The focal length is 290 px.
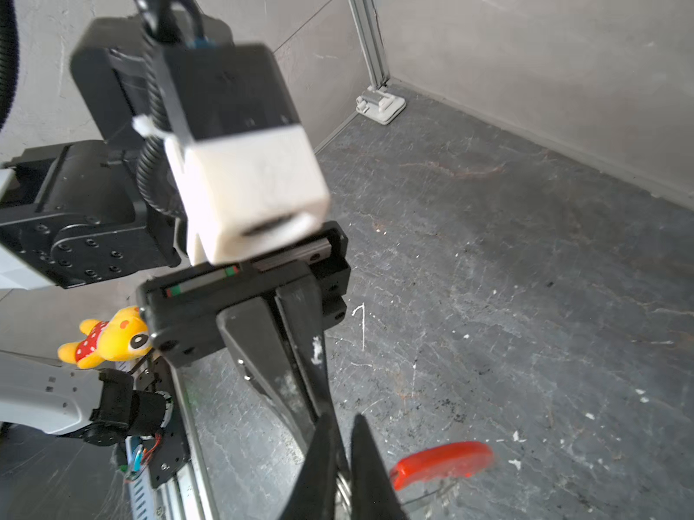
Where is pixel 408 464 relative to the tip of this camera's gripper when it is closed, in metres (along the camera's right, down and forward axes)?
(0.049, 0.102, 0.137)

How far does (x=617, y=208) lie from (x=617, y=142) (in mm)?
87

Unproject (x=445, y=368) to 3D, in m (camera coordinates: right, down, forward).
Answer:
(0.127, 0.131, 0.378)

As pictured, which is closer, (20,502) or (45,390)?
(45,390)

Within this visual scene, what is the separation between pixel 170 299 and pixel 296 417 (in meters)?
0.071

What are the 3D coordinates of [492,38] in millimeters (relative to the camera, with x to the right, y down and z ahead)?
(219, -310, 440)

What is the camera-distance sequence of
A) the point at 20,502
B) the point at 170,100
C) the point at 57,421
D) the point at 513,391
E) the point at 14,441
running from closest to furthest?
1. the point at 170,100
2. the point at 513,391
3. the point at 57,421
4. the point at 20,502
5. the point at 14,441

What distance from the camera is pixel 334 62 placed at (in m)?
0.652

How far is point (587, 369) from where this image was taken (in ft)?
1.067

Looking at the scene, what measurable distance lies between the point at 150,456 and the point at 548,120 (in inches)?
31.85

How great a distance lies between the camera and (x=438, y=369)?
381mm

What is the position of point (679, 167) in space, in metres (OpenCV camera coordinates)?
(0.405, -0.106, 0.358)

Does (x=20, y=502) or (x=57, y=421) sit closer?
(x=57, y=421)

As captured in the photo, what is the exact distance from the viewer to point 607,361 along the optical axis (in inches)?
12.67

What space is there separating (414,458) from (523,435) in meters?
0.163

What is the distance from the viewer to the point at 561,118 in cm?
43.7

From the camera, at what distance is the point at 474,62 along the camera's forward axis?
19.45 inches

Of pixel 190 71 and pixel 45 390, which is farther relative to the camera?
pixel 45 390

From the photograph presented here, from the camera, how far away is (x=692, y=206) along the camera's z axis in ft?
1.163

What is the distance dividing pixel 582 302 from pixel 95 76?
18.39 inches

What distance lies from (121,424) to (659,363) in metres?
0.683

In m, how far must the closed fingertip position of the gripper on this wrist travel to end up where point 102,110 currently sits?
0.150

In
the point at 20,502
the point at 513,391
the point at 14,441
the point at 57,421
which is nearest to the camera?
the point at 513,391

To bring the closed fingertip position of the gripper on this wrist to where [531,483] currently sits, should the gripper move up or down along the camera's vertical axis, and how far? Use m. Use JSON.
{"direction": "down", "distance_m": 0.166}

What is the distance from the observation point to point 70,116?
0.460 metres

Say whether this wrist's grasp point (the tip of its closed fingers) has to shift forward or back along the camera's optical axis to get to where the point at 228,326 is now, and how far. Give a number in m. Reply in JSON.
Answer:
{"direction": "forward", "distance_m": 0.028}

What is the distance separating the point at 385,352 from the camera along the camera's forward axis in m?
0.415
